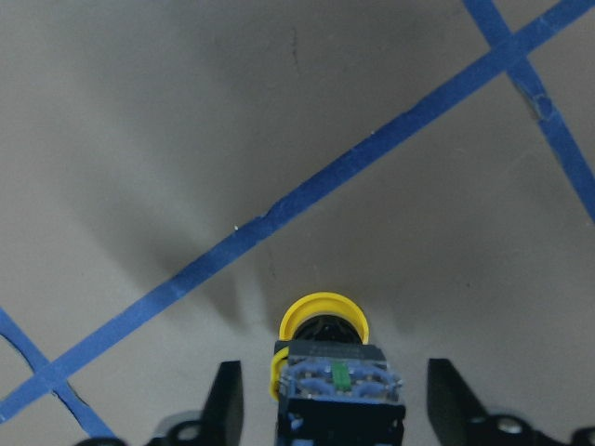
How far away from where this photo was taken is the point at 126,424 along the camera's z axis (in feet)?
0.66

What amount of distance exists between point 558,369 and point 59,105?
248mm

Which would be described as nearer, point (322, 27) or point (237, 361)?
point (322, 27)

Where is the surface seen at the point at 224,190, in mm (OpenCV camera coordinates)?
(-32, -14, 182)

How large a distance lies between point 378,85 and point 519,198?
78 millimetres

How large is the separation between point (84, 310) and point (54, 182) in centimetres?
5.7

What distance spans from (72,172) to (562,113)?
0.676 ft

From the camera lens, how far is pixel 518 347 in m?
0.20

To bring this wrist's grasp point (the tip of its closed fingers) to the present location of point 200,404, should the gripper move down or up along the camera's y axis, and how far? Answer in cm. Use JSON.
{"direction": "down", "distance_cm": 2.6}

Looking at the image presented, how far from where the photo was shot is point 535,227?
0.620 ft

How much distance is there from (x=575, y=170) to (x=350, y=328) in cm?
11.9

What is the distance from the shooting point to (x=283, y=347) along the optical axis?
0.489 ft

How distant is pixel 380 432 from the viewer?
0.393 ft

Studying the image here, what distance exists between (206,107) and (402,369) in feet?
0.47

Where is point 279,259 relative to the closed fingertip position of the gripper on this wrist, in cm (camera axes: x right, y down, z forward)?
(-2.1, -4.2, 2.8)

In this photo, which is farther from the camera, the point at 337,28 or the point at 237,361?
the point at 237,361

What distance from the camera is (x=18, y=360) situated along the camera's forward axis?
192 millimetres

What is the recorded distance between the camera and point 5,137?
17.5 centimetres

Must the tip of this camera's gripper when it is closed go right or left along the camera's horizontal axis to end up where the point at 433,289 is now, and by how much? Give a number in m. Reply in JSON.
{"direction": "right", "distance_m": 0.047}

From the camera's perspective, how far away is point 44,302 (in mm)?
188

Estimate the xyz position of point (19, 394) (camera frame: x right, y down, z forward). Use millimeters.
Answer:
(-128, 77, 195)

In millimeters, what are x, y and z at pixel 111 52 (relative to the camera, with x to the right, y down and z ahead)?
(-75, -68, 171)

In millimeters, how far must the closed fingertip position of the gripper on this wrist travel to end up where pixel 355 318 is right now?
32

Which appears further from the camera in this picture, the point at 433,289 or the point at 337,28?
the point at 433,289

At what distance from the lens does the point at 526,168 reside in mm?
184
